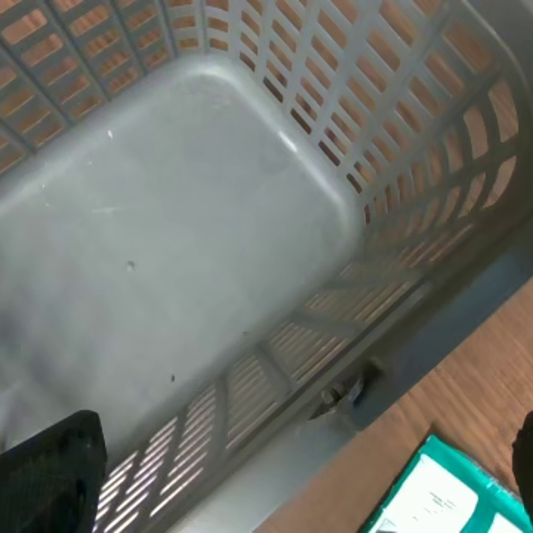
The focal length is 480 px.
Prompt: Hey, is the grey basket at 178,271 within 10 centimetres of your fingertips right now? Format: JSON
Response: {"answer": false}

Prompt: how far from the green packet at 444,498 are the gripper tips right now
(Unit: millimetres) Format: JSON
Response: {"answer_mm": 372}

